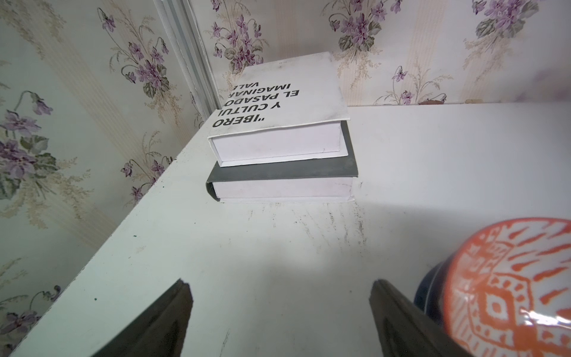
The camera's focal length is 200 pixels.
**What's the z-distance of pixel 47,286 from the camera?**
23.8 cm

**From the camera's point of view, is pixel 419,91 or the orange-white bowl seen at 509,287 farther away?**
pixel 419,91

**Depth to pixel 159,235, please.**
24.2 cm

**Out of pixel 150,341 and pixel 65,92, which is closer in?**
pixel 150,341

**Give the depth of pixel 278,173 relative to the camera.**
22.8 cm

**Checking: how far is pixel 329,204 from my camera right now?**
23.7 cm

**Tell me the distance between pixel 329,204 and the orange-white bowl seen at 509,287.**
14.7 cm

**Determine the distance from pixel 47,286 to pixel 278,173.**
30.3 cm

